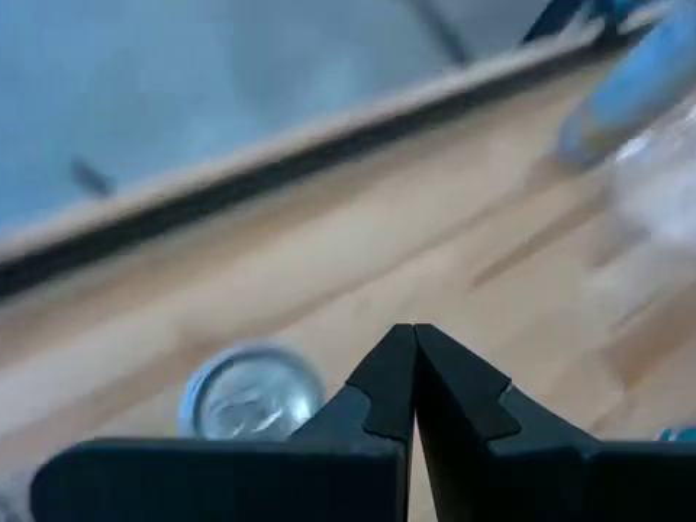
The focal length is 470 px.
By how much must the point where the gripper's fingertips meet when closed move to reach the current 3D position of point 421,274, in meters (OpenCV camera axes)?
(0.040, -0.009, 0.251)

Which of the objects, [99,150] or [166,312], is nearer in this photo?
[166,312]

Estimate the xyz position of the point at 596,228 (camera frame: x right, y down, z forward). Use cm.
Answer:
(22.5, -3.0, 41.1)

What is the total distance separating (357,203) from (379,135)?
6.5 centimetres

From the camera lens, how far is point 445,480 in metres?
0.08

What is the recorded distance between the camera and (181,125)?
4.185 feet

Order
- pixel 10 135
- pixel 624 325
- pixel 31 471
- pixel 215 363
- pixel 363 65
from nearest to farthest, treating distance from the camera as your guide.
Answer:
pixel 215 363 → pixel 31 471 → pixel 624 325 → pixel 10 135 → pixel 363 65

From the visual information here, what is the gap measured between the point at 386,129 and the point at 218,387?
272 mm

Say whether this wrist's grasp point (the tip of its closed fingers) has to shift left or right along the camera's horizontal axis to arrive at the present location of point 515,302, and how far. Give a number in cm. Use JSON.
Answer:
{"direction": "right", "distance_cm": 11.7}

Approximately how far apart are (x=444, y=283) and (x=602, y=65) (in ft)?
1.07

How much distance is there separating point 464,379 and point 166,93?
1.41 m

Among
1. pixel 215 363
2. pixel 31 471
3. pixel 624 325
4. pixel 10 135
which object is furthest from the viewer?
pixel 10 135

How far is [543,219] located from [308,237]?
20.7cm

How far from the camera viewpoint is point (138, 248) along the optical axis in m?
0.32

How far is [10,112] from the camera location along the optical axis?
46.88 inches

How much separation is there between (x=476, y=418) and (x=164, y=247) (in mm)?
301

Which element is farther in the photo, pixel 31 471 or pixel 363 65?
pixel 363 65

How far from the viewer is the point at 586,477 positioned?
0.04 meters

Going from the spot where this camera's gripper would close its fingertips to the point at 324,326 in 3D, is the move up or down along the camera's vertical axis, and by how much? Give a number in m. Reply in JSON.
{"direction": "down", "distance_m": 0.026}

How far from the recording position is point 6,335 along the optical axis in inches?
11.39

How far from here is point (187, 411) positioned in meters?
0.18

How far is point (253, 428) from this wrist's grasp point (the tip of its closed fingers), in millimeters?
102

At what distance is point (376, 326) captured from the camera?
338 millimetres

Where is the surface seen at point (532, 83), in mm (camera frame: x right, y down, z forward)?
(184, -176, 455)

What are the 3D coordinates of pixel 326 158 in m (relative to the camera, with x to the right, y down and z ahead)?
(-0.016, -0.080, 0.373)

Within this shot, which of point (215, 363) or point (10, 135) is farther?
point (10, 135)

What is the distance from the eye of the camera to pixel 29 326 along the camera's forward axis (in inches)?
11.54
